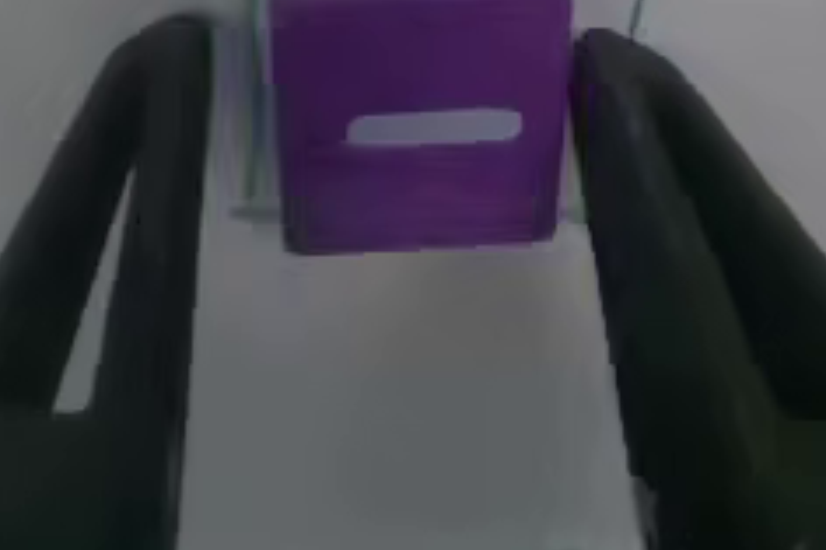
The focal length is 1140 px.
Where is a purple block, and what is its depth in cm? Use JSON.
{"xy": [421, 26], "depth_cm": 12.7}
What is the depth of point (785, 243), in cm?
10.5
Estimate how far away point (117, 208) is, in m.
0.121
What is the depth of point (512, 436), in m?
0.157
